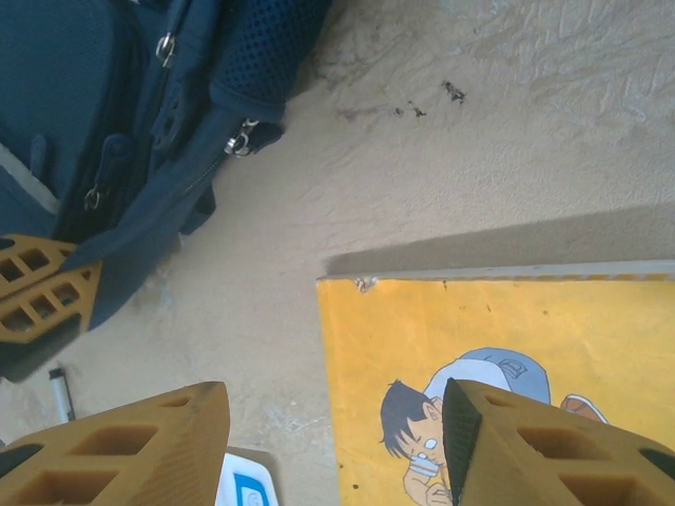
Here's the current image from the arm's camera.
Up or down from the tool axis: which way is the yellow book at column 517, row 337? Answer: Down.
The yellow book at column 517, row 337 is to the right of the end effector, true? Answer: Yes.
